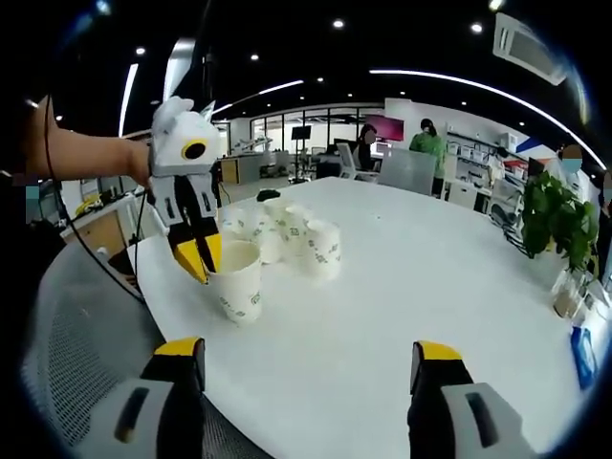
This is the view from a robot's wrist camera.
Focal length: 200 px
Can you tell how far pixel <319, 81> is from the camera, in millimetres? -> That's 3140 millimetres.
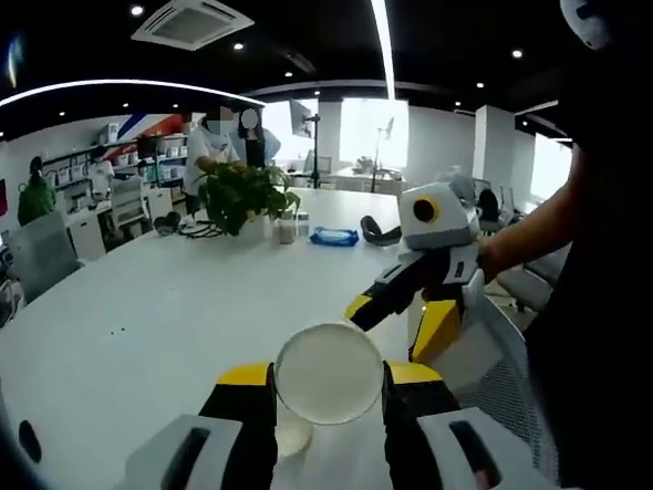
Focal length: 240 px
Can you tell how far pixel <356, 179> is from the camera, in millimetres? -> That's 3545 millimetres.
